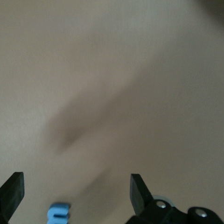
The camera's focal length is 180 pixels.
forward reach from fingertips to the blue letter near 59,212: 47 millimeters
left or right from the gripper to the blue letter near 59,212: Left
